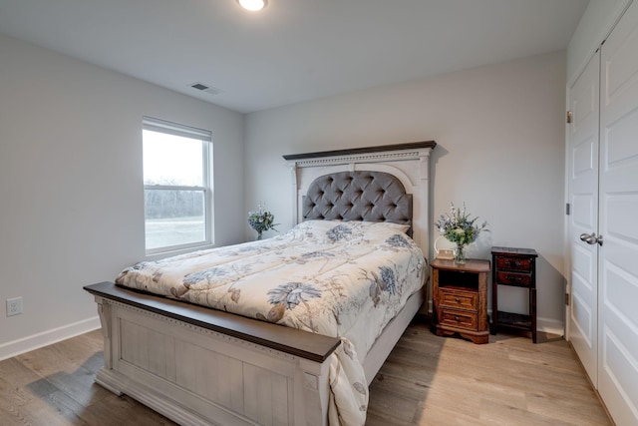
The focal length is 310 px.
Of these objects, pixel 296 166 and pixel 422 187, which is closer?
pixel 422 187

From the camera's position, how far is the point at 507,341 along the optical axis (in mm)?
2510

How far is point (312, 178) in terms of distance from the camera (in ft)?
12.3

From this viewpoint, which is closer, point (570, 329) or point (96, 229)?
point (570, 329)

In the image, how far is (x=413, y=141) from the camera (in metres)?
3.20

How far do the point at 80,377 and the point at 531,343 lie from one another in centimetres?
333

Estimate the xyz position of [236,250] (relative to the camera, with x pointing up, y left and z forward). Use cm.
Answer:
(-30, 66, 246)

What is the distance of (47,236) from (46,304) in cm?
57

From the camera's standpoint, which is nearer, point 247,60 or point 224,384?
point 224,384

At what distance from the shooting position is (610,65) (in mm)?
1646

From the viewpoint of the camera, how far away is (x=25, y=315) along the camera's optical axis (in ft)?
8.06

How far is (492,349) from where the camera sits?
238 centimetres

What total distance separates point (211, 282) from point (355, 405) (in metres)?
0.91

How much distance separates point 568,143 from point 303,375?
2.72 m

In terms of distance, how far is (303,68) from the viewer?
292 cm

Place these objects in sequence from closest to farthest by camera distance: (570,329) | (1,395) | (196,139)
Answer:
(1,395) < (570,329) < (196,139)

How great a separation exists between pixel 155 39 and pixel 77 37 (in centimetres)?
58

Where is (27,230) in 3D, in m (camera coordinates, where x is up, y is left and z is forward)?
(-0.14, 2.34, 2.46)

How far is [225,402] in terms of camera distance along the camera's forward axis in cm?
145

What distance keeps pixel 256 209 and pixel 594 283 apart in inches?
141

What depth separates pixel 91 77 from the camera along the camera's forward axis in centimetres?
281

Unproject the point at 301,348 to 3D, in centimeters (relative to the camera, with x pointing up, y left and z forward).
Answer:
(-49, 6, 111)

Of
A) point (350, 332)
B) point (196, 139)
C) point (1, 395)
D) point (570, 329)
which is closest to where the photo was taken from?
point (350, 332)
